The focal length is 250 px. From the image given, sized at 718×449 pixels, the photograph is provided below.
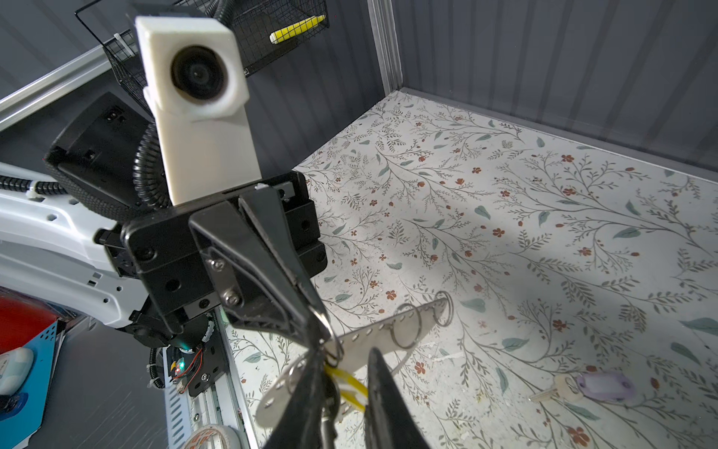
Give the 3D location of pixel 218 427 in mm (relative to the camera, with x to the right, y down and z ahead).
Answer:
(-183, 274, 357)

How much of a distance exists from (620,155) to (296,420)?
2.004 feet

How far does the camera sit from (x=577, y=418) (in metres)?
0.27

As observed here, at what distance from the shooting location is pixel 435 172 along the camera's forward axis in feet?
1.75

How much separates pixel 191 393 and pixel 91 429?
0.690 ft

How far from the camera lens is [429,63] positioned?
2.241 feet

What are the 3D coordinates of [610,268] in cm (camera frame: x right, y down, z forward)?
(35.0, 5.9, 33.4)

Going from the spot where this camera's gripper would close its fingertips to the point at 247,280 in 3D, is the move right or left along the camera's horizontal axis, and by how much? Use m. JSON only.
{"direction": "left", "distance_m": 0.052}

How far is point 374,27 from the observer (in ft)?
2.31

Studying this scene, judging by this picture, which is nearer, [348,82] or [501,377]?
[501,377]

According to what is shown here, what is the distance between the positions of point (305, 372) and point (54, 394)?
2.582 ft

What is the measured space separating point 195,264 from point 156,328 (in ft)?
1.13

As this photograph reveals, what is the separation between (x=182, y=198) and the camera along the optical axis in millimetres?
133

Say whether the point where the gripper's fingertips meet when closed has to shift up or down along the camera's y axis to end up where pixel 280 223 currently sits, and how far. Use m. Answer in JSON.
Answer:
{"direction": "up", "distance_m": 0.049}

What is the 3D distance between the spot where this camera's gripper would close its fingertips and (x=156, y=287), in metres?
0.11

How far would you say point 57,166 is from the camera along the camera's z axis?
0.15 metres

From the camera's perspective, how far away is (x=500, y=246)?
0.40 meters

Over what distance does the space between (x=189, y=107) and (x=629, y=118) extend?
0.64 m

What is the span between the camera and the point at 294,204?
0.18 m

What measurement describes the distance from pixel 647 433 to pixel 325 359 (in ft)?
1.22

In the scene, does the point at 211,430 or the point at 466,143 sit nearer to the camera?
the point at 211,430

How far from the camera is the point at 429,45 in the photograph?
0.65m

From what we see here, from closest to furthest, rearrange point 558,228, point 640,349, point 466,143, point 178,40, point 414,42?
point 178,40 → point 640,349 → point 558,228 → point 466,143 → point 414,42

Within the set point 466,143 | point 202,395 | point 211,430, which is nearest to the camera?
point 211,430

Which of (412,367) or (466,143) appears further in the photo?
(466,143)

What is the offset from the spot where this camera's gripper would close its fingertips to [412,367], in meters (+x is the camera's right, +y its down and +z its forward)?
(0.087, 0.136, 0.246)

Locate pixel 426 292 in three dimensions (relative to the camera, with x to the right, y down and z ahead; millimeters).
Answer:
(124, 104, 394)
